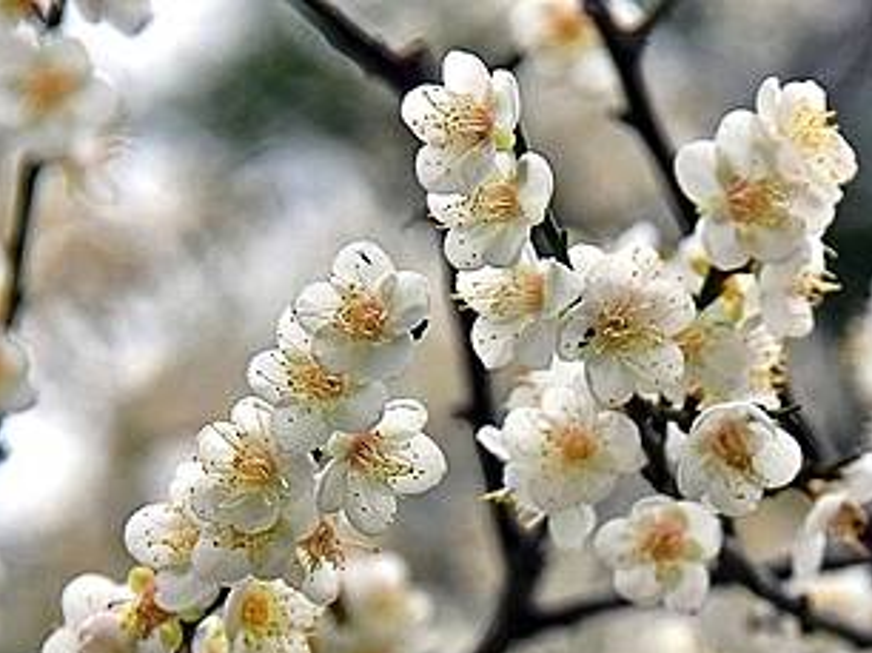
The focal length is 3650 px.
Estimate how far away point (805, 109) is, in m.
0.615
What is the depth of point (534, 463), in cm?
60.8
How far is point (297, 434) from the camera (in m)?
0.582
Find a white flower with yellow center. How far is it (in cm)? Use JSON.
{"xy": [565, 454], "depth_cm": 60.6}
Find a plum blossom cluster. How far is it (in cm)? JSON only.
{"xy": [235, 557], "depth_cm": 59.1}
